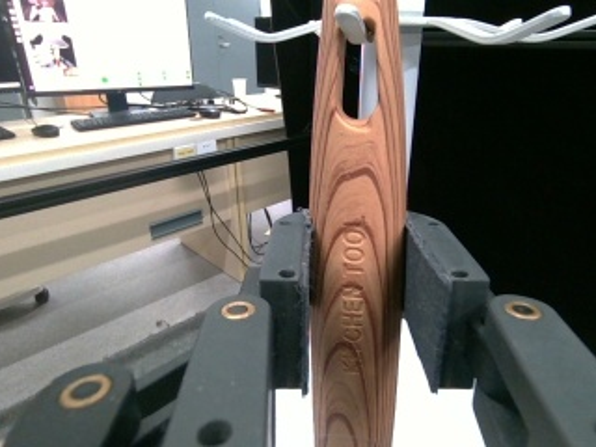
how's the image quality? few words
Usable but a bit soft and low-res, with the white area at the bottom blown out.
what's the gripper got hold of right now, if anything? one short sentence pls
It's gripping a wood-grain utensil handle between its two jaws.
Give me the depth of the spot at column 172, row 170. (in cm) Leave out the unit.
110
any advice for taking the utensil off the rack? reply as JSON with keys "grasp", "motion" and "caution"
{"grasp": "close the jaws on both sides of the handle, firm but not crushing", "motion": "ease the hole in the handle clear of the hook before pulling away", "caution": "avoid snagging the neighbouring hooks"}
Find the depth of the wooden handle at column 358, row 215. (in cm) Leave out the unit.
10
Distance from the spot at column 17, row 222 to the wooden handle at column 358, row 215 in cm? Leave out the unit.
137
